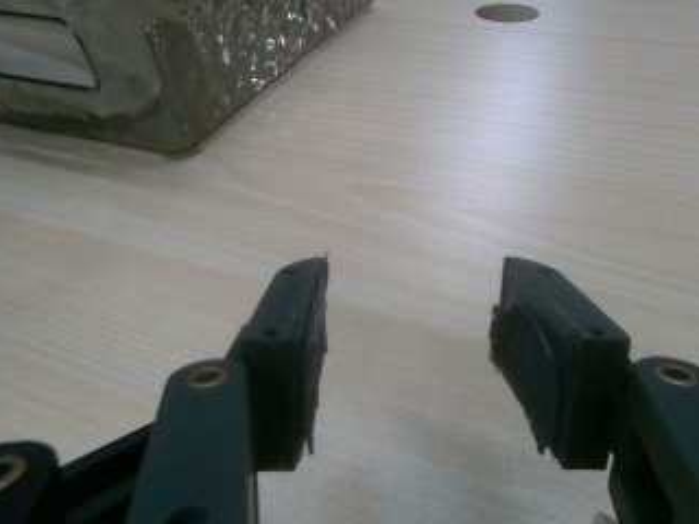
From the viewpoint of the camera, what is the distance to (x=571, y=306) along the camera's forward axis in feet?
0.25

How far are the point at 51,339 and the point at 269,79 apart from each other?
21.0cm

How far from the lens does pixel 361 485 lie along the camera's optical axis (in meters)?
0.13

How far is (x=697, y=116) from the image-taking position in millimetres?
254

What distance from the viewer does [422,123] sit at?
0.28 metres

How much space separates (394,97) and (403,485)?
242 millimetres

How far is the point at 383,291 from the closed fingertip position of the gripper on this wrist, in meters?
0.07

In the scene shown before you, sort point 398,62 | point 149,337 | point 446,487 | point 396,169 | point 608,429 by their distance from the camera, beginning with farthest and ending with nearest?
point 398,62, point 396,169, point 149,337, point 446,487, point 608,429

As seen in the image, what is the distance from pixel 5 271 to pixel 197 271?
89 millimetres

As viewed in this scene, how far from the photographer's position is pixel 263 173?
0.25m

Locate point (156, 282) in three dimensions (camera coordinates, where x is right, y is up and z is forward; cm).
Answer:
(-8.0, -0.9, 20.1)

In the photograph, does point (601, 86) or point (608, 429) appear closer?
point (608, 429)

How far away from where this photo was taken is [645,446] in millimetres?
61

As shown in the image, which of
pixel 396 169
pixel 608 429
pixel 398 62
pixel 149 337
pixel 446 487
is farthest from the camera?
pixel 398 62

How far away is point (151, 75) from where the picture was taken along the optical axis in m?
0.23

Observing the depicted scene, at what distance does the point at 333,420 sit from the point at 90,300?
0.12 meters

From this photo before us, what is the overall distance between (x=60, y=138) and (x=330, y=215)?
0.643ft

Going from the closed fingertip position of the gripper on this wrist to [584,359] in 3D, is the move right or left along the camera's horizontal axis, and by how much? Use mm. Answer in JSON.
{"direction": "right", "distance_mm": 21}

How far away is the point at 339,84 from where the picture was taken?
1.069 ft

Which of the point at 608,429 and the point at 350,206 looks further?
the point at 350,206

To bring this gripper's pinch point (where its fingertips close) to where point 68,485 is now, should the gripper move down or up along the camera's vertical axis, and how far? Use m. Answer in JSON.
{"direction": "down", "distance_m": 0.020}

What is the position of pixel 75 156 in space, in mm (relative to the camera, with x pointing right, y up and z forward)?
(-161, 62, 285)

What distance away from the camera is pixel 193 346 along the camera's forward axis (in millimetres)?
175

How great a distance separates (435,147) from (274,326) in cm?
20.5

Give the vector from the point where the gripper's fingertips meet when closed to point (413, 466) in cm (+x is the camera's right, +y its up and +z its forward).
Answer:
(0.5, -5.2, 2.3)

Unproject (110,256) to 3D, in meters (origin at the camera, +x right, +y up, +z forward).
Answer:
(-0.107, 0.002, 0.217)
